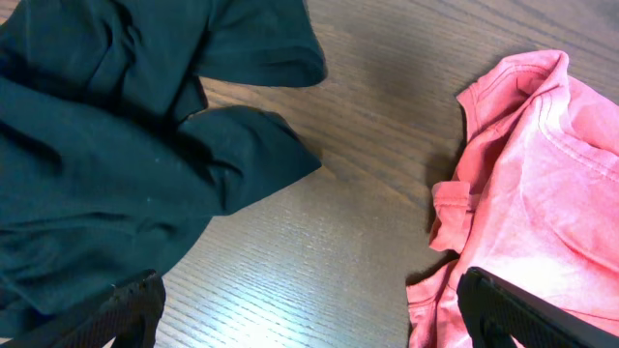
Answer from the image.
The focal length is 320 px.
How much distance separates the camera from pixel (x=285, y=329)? Roughly 263 mm from the viewpoint.
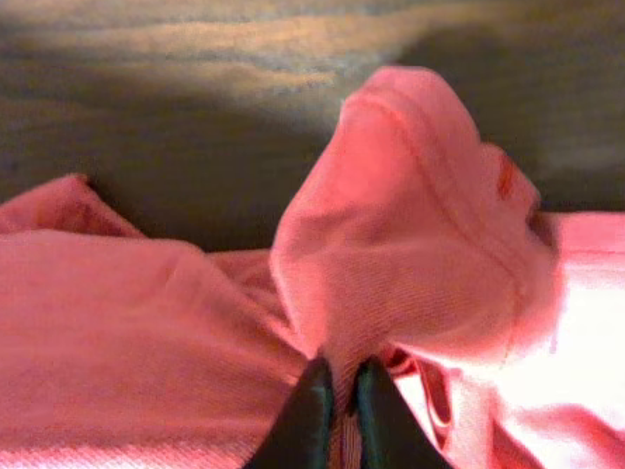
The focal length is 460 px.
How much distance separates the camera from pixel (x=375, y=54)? Roughly 161 mm from the viewpoint.
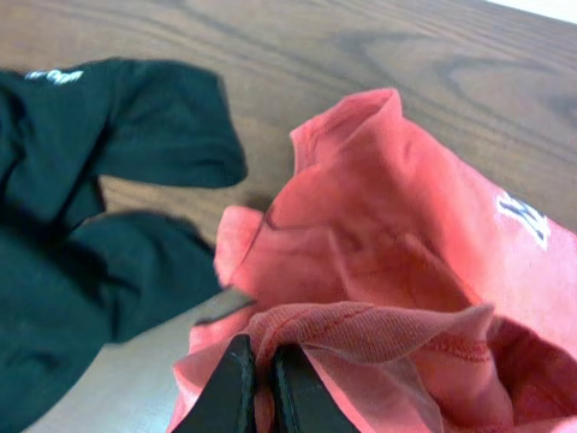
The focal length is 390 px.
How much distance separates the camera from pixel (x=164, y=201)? Roughly 313 mm from the viewpoint.
